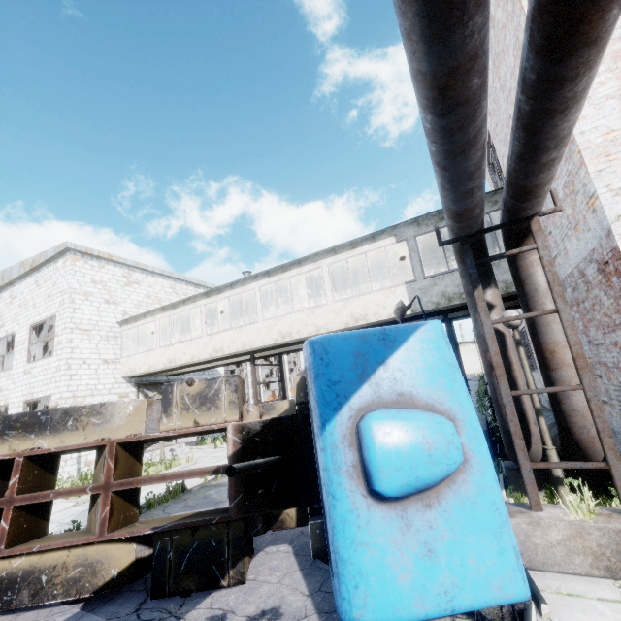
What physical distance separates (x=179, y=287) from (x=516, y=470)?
2077cm

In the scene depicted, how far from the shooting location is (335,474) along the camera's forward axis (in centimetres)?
317

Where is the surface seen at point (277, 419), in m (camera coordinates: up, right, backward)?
(-1.90, -0.57, -5.41)

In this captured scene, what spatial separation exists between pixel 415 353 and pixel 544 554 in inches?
126

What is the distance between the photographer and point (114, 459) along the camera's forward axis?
506 cm

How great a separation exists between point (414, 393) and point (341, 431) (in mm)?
920

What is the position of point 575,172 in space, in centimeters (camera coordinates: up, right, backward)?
(244, 469, -548)

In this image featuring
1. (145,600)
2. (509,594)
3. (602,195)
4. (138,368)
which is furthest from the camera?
(138,368)

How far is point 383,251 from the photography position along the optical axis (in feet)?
44.2

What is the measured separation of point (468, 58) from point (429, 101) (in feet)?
1.36

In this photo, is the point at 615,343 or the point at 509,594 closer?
the point at 509,594

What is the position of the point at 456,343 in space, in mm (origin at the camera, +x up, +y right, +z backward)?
(-1273, 5552, -11805)

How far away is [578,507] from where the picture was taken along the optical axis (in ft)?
13.1

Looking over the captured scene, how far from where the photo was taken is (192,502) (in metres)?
8.69

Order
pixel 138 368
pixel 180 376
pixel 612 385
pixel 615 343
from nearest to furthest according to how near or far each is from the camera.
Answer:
pixel 615 343, pixel 612 385, pixel 138 368, pixel 180 376

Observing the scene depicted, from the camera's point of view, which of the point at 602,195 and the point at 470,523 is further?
the point at 602,195

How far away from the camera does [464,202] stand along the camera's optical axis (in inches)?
165

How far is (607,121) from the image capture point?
16.4 feet

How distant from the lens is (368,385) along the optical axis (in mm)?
3471

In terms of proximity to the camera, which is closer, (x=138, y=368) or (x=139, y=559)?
(x=139, y=559)

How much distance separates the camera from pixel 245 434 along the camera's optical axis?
5312 millimetres

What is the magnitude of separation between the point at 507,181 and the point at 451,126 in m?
2.00

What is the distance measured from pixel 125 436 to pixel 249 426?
2.08 meters
